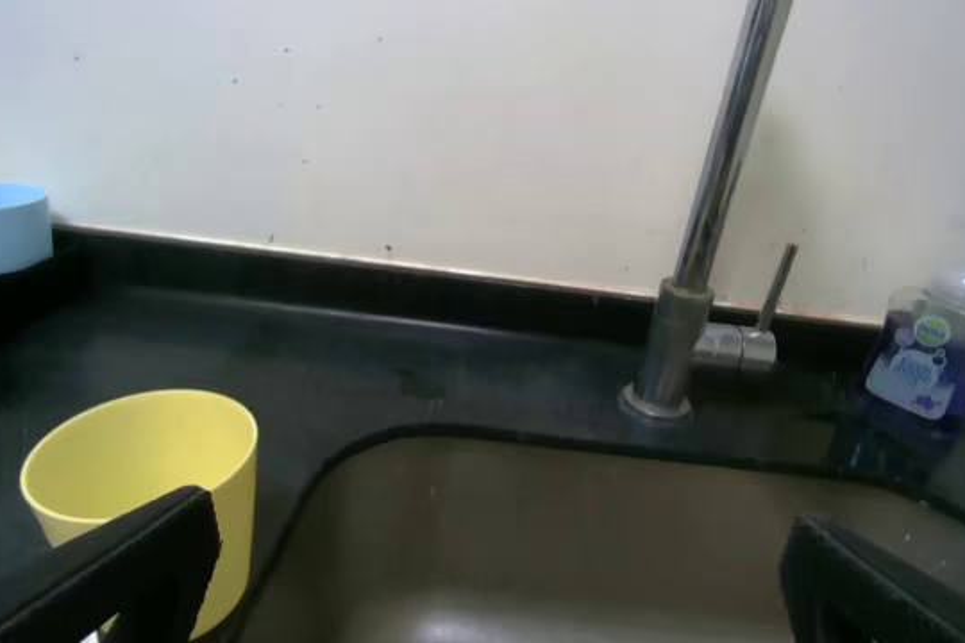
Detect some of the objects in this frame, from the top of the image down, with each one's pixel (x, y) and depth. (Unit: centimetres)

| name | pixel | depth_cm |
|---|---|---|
| metal faucet | [681, 334] | 39.9 |
| yellow cup | [115, 458] | 24.3 |

